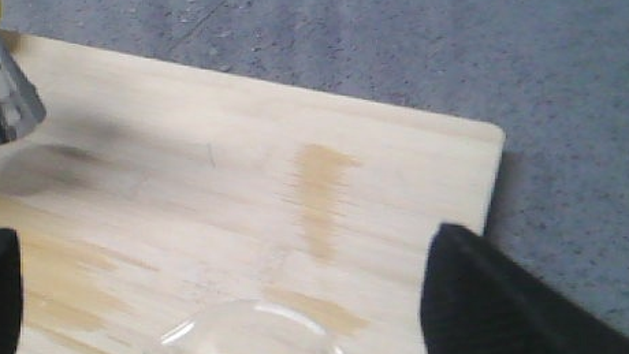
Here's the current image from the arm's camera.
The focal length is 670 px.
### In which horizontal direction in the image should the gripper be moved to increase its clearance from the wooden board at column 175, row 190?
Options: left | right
right

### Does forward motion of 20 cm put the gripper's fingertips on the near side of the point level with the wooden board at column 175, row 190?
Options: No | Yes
No

